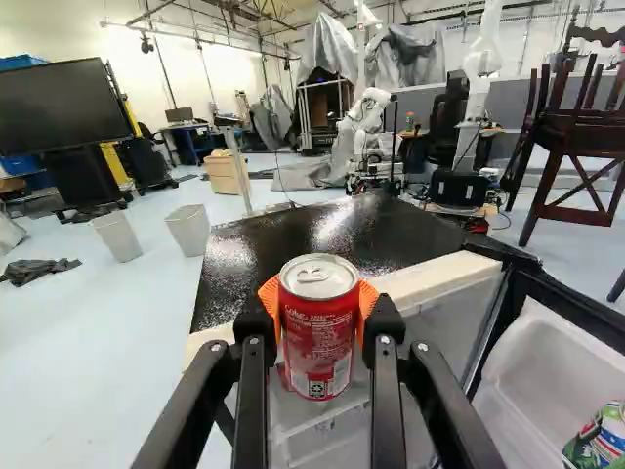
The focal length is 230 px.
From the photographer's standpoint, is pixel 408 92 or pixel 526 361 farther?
pixel 408 92

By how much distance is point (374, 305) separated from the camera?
15.5 centimetres

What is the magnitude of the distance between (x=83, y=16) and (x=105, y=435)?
6.87m

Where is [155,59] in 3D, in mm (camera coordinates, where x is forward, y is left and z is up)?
(5132, 3739, 4162)

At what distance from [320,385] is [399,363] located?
0.288 feet

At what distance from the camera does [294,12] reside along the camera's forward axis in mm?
6480

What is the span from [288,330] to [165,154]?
759.8 cm

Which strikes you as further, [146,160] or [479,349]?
[146,160]

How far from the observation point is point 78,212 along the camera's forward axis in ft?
10.63

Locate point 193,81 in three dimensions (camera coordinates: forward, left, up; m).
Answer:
(5.998, 3.327, 4.222)

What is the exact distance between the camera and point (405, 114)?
3.06 m

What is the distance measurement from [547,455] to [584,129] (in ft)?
6.12

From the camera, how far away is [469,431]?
0.273ft

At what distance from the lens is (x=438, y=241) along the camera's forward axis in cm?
40.6

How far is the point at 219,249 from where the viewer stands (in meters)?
0.46

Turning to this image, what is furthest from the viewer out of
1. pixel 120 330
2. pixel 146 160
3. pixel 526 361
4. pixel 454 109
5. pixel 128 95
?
pixel 128 95

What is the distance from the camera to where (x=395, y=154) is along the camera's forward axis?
7.583 feet

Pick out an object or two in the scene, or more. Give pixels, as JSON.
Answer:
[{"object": "red can", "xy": [316, 337]}]
